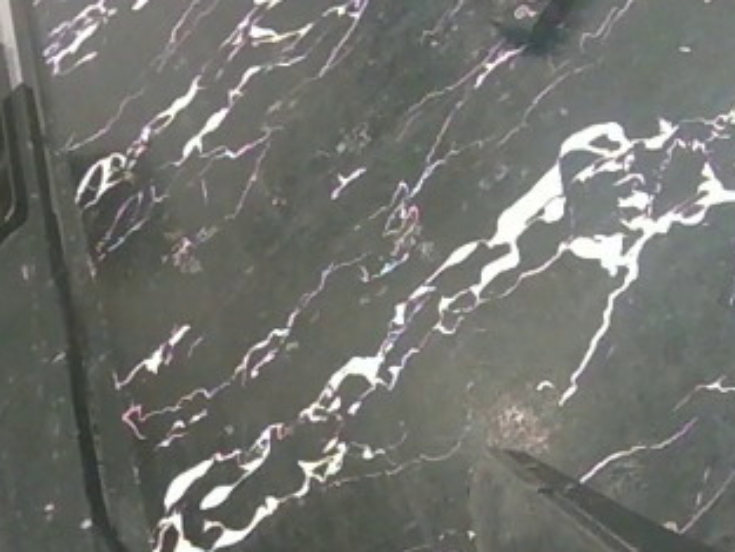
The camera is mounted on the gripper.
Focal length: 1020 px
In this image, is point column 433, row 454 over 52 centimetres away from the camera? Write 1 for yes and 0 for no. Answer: 0
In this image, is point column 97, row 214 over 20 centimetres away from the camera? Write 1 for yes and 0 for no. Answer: 1
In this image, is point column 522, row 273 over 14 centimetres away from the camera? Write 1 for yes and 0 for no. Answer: 1
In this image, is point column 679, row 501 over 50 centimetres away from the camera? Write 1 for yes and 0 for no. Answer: 0
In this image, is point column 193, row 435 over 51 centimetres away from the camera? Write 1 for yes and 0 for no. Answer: 0
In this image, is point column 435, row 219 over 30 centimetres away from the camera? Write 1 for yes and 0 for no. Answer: 1
